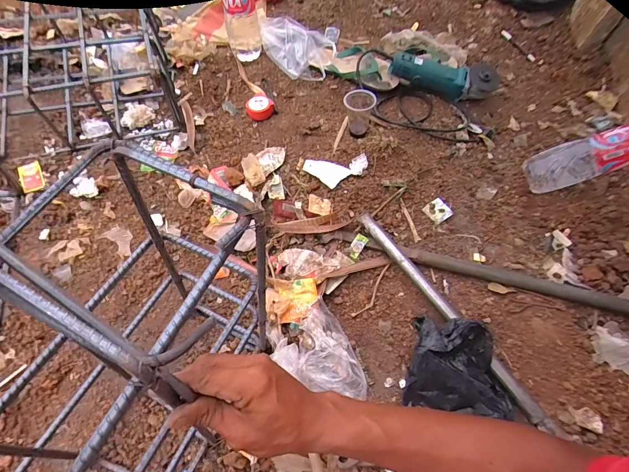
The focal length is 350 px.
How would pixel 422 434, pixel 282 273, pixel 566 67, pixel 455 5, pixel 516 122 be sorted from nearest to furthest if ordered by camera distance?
pixel 422 434, pixel 282 273, pixel 516 122, pixel 566 67, pixel 455 5

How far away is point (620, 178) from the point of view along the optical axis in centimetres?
79.1

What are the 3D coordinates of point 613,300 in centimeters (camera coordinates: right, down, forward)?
(55.5, 12.0, 64.3)

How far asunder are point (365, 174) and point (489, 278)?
333mm

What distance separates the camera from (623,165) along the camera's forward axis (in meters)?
0.693

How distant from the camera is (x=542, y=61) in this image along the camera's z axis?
101.3 cm

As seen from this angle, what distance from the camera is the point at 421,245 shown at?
27.92 inches

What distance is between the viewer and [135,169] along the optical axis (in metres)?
0.777

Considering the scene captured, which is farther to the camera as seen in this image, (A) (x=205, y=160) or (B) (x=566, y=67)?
(B) (x=566, y=67)

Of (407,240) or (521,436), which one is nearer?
(521,436)

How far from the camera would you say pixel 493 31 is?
3.560 feet

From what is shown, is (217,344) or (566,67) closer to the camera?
(217,344)

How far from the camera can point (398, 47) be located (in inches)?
39.01

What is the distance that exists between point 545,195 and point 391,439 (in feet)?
2.340

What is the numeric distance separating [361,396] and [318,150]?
0.539m

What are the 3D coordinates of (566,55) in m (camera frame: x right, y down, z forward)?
(0.734, -0.526, 1.009)

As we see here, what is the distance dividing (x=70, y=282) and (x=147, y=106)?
462 millimetres

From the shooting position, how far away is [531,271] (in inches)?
26.72

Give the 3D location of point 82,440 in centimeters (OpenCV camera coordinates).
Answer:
(-35.3, 31.1, 52.6)

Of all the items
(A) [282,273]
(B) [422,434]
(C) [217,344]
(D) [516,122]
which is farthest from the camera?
(D) [516,122]

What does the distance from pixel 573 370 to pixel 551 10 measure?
1.180m

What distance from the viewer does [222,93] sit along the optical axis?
0.912 m

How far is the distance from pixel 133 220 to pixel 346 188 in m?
0.449
